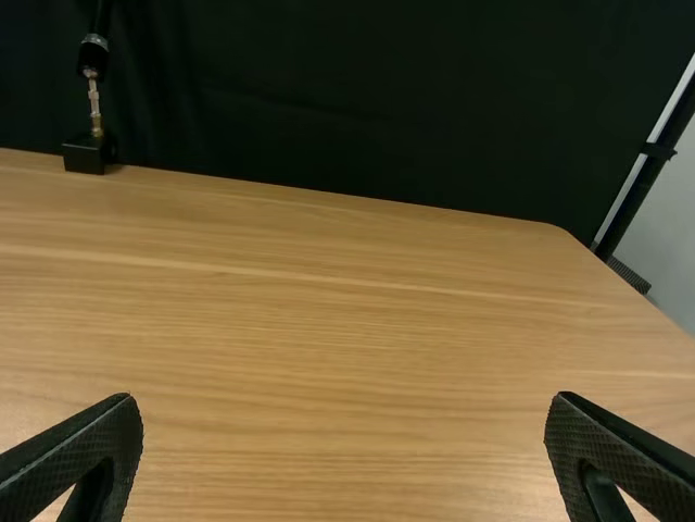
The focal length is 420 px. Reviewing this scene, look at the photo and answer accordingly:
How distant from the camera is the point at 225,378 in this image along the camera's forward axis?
29.5 cm

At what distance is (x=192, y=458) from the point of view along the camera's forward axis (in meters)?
0.24

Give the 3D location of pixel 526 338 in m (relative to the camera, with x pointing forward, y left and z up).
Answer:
(0.403, -0.178, -0.073)

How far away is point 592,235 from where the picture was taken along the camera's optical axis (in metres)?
0.83

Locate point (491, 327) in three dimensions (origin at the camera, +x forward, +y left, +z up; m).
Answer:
(0.408, -0.146, -0.063)

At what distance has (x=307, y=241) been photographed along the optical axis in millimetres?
485

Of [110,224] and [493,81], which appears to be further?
[493,81]

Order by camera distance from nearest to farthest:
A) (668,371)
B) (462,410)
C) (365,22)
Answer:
1. (462,410)
2. (668,371)
3. (365,22)

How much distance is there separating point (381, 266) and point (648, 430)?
273mm

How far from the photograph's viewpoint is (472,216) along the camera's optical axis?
25.59 inches

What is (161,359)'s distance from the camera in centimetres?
29.9

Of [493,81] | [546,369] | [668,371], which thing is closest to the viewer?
[546,369]

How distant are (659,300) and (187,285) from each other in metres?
1.96

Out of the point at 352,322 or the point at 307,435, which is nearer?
the point at 307,435

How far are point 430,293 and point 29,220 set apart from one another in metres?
0.41

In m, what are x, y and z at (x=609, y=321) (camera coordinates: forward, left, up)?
(0.461, -0.297, -0.064)

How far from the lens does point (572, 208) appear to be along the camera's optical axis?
79.8 cm

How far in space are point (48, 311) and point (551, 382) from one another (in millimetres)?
408

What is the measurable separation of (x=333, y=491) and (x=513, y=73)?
2.179 ft

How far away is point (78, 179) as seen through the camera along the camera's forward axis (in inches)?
20.06

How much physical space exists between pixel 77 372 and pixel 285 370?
0.14 metres

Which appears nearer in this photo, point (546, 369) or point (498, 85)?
point (546, 369)

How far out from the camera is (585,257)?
59.9cm
